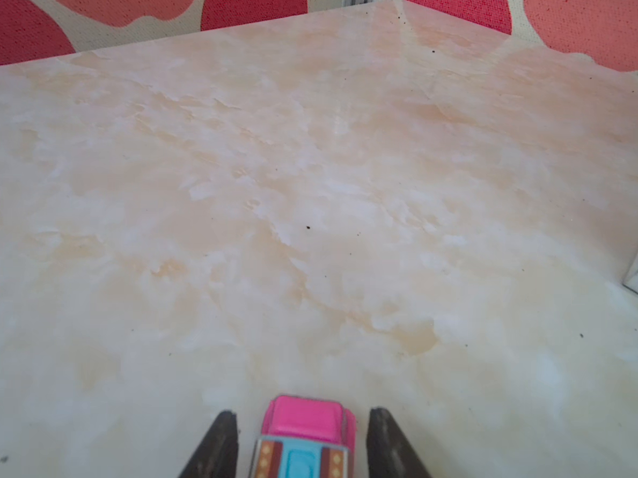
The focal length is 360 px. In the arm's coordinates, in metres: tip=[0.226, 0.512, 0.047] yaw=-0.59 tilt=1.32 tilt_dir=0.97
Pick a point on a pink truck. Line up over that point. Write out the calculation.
Pink truck: pixel (302, 473)
Going straight down, the gripper lands at: (296, 429)
Error right in the image ~ 0.001 m
Error up in the image ~ -0.010 m
Image right, in the arm's axes = (cos(yaw), sin(yaw)) = (cos(-0.59), sin(-0.59)) = (0.831, -0.556)
Image up, in the arm's axes = (-sin(yaw), cos(yaw)) = (0.556, 0.831)
Move = error right * image right + error up * image up = 0.001 * (0.831, -0.556) + (-0.010) * (0.556, 0.831) = (-0.005, -0.009) m
Goal = tip + move = (0.226, 0.512) + (-0.005, -0.009) = (0.221, 0.503) m
Distance to move = sqrt((-0.005)**2 + (-0.009)**2) = 0.010 m
Already lined up (within 0.02 m)? 0.010 < 0.02, so yes
